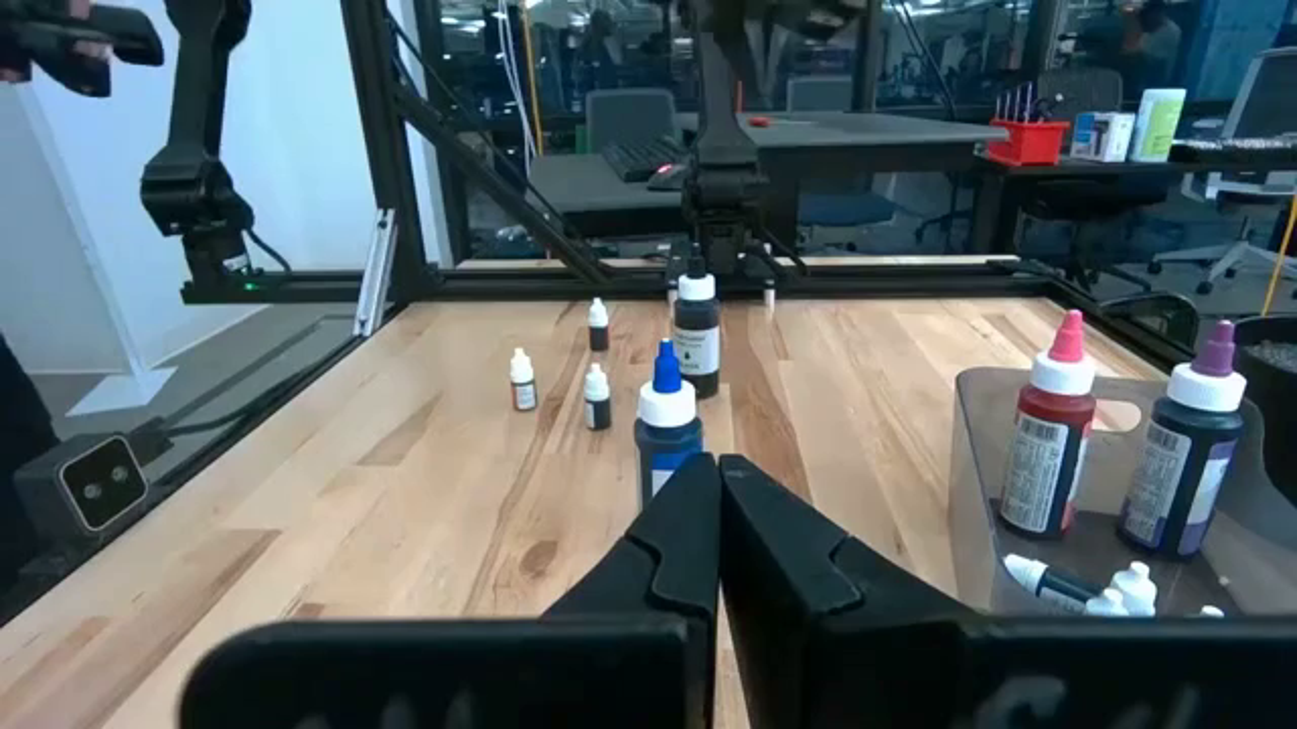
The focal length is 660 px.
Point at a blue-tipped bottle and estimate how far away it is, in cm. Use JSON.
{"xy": [669, 426], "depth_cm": 31.4}
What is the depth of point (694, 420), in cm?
32.2
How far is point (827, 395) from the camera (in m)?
0.52
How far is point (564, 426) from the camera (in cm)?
49.0
